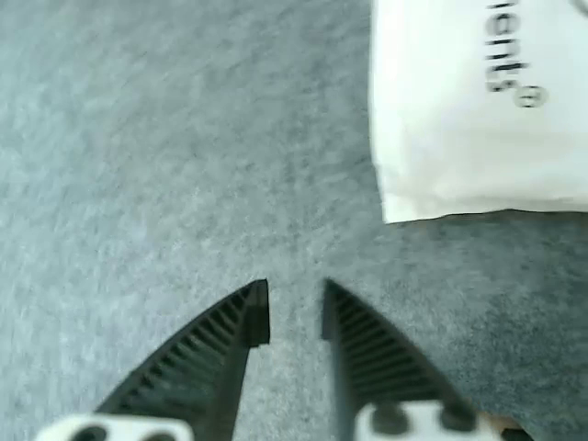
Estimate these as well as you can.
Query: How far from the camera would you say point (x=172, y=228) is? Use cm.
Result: 28.3 centimetres
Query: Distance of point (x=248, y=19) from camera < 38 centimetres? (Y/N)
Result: Y
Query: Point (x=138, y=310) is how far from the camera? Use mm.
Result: 289 millimetres
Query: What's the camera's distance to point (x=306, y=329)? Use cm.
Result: 25.9 centimetres
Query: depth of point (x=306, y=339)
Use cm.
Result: 25.9 centimetres
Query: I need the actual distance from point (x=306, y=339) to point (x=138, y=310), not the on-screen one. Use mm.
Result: 120 millimetres
